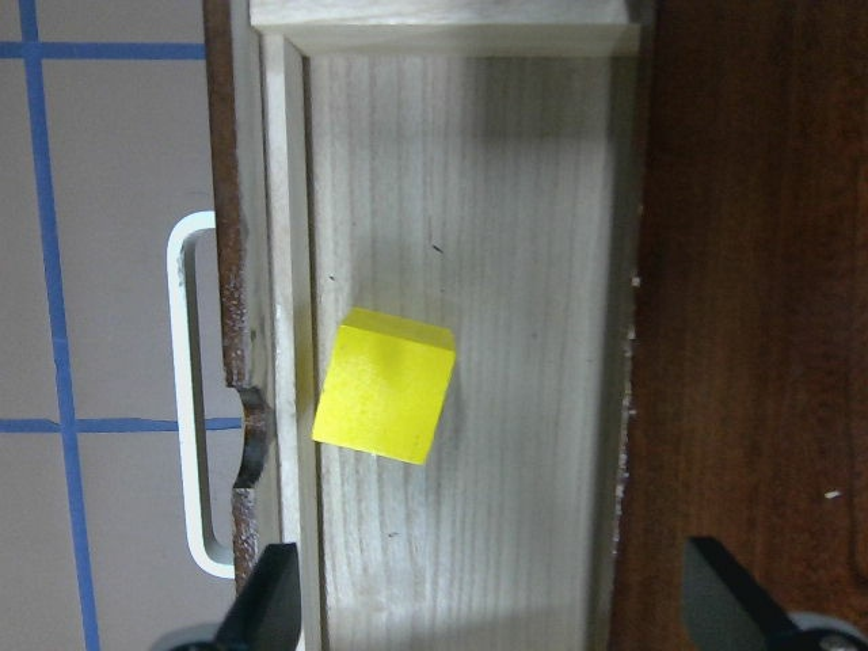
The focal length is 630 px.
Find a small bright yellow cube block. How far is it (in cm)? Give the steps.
Position in the image: (389, 369)
Edge pixels: (328, 370), (444, 401)
Size in pixels = sqrt((444 - 328)**2 + (401 - 370)**2) = 120 px
True size ~ 4.6 cm
Depth = focal length * true size / size in pixels = 630 * 4.6 / 120 = 24.1 cm
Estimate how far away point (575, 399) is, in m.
0.29
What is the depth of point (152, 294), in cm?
41.2
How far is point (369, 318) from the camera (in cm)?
26.6
